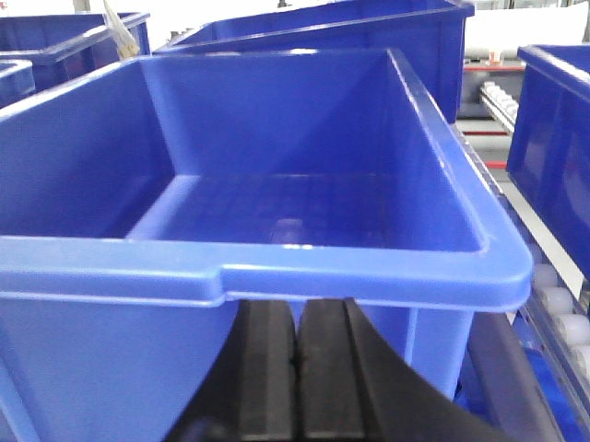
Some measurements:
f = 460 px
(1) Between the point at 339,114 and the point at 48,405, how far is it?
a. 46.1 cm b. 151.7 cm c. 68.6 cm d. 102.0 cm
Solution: a
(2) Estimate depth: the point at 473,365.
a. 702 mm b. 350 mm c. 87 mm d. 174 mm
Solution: b
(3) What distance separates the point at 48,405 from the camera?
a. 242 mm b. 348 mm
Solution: a
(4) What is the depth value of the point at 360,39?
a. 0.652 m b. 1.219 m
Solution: a
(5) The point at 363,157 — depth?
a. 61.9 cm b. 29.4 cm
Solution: a
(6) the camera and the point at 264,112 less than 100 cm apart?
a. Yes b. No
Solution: a
